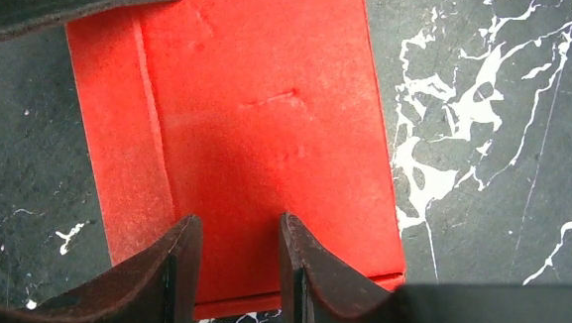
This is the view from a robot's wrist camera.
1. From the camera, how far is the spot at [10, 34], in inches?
3.9 inches.
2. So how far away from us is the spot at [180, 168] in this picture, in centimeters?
The depth is 14.9 centimeters.
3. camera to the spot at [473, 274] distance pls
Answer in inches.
About 7.1 inches.
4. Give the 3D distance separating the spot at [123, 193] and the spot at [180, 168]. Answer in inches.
About 0.9 inches.
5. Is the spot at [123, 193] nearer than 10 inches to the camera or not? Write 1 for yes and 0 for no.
1
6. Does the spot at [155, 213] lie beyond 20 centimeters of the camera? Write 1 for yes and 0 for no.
0
